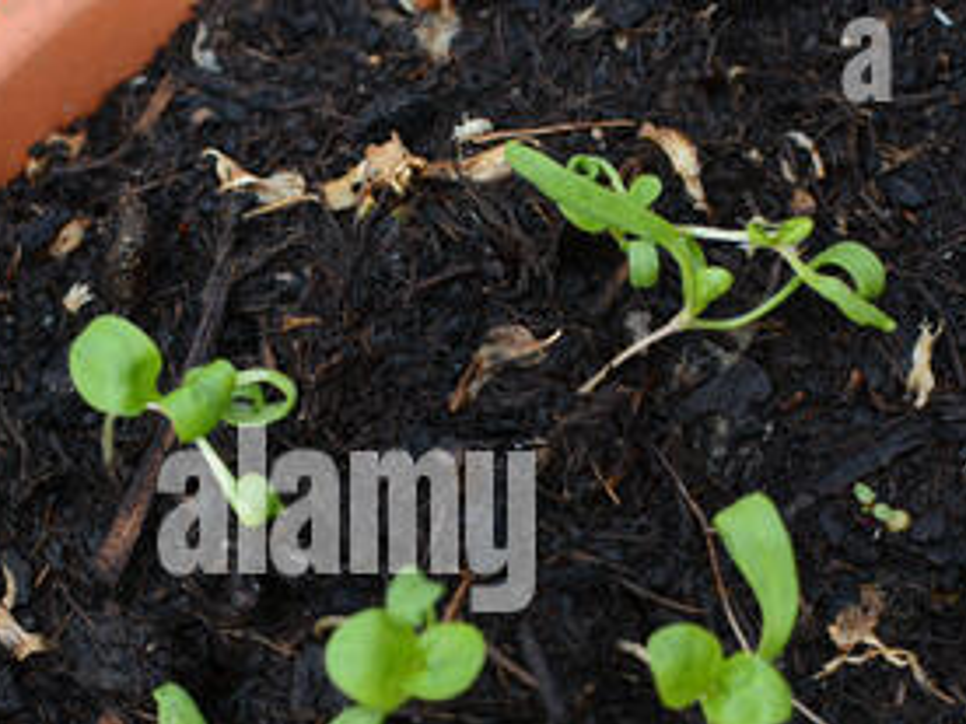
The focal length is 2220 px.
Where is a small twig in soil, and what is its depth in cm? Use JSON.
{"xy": [736, 624], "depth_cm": 30.7}
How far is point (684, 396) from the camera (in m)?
0.32
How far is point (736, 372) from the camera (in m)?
0.32
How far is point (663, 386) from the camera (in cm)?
32.0
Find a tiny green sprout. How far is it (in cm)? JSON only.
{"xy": [684, 250], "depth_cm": 30.3}
